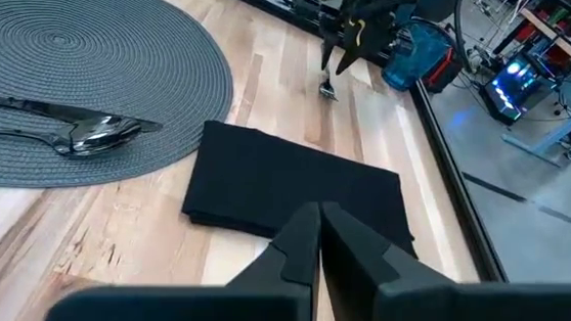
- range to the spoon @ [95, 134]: 27 centimeters
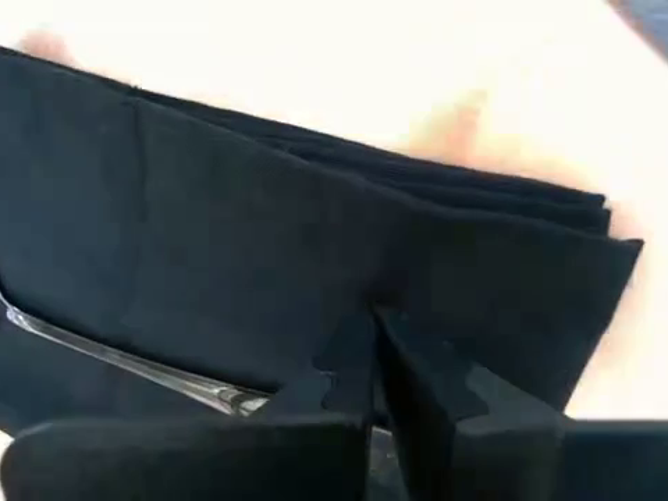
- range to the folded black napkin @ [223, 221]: 11 centimeters
